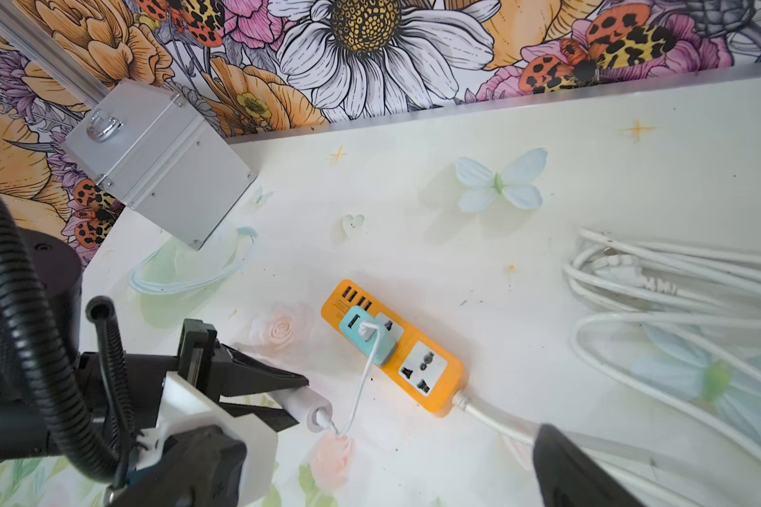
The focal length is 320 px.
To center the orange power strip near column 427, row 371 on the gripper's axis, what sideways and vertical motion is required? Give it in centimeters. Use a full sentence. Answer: To center the orange power strip near column 427, row 371 on the tool axis, the gripper moves 4.6 centimetres right and 12.6 centimetres down.
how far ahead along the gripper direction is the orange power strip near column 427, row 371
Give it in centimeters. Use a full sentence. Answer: The orange power strip near column 427, row 371 lies ahead of the gripper tips, along the gripper axis, by 15.1 centimetres.
